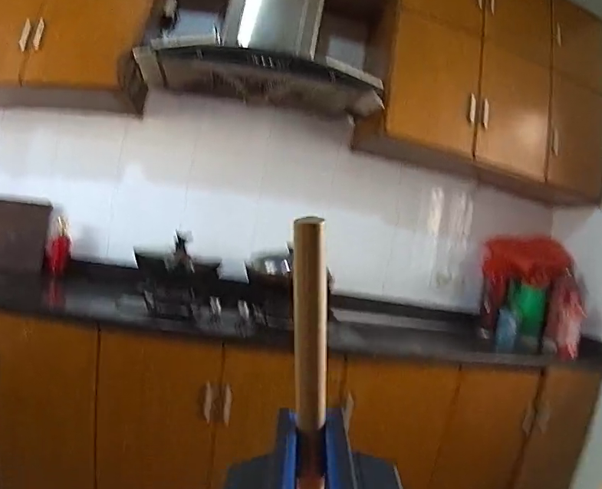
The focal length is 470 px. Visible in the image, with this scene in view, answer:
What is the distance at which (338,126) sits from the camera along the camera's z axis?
6.509 feet

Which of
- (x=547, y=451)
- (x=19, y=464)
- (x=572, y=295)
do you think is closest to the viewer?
(x=19, y=464)

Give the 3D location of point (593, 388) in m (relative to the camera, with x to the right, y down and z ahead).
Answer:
(1.207, 0.554, 1.604)

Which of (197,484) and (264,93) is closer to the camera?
(197,484)

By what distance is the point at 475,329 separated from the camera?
6.621ft

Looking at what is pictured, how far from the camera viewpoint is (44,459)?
1.236 meters

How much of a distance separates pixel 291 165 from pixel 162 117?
0.577 metres

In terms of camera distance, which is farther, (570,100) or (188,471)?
(570,100)

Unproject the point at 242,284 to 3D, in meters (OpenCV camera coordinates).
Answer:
(-0.225, 0.153, 1.807)

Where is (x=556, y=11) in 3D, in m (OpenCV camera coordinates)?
(1.162, -1.133, 1.772)

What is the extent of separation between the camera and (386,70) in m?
1.673

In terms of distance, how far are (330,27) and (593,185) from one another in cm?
136.8

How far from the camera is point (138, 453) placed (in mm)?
1295

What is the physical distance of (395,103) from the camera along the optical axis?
163.4 centimetres

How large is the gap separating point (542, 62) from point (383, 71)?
738 mm

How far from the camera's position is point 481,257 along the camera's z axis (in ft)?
6.968

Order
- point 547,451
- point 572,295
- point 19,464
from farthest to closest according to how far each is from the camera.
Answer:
point 572,295 > point 547,451 > point 19,464

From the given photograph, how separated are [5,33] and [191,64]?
0.750 m

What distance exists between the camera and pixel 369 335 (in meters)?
1.614

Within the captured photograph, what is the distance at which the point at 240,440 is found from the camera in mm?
1353

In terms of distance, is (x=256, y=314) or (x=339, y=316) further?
(x=339, y=316)

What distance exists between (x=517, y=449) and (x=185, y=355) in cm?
127.0

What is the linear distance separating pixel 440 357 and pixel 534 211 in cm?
115.3
